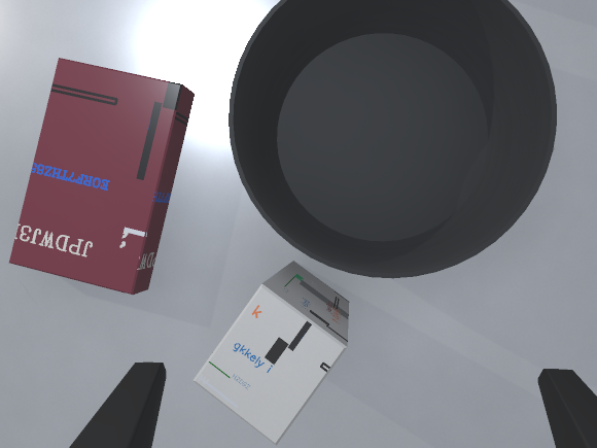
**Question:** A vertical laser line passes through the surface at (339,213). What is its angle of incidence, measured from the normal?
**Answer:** 0°.

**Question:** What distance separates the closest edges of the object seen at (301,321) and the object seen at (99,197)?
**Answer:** 5.4 centimeters.

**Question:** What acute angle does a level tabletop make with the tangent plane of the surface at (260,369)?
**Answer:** 0°.

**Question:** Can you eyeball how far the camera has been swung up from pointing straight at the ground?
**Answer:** 6°.

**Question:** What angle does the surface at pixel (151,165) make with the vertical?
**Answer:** 90°.

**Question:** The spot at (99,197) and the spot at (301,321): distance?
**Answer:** 12.9 centimeters.

